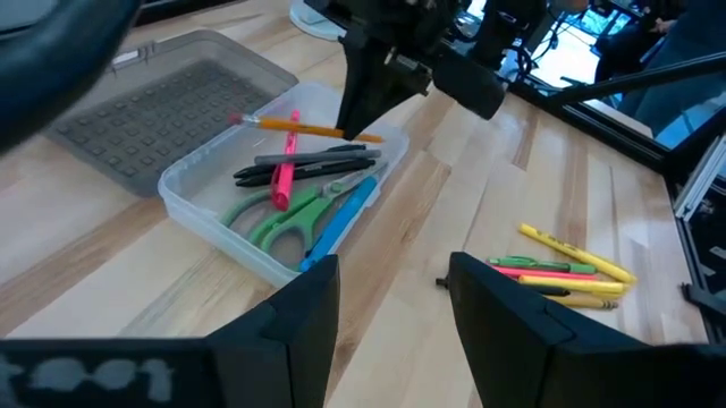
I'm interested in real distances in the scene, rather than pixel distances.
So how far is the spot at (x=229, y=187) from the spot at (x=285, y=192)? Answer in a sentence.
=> The direct distance between the spot at (x=229, y=187) and the spot at (x=285, y=192) works out to 5.1 cm.
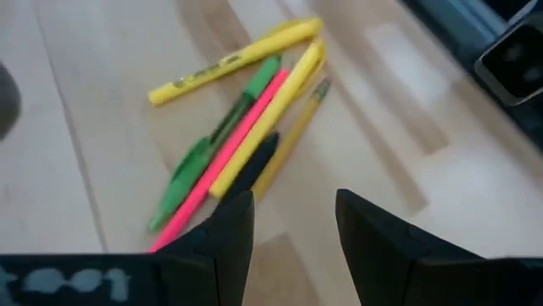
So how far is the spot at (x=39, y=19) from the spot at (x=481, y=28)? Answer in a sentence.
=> The direct distance between the spot at (x=39, y=19) and the spot at (x=481, y=28) works out to 34.6 cm.
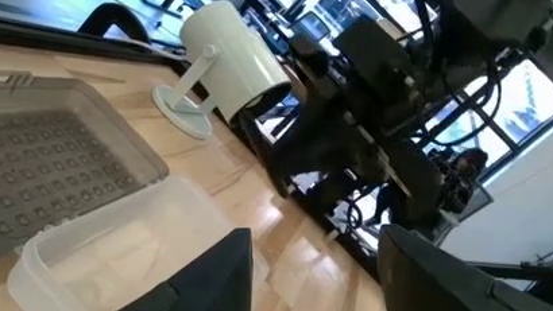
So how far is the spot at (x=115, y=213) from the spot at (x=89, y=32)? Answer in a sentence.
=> The direct distance between the spot at (x=115, y=213) and the spot at (x=89, y=32) works out to 44.4 cm.
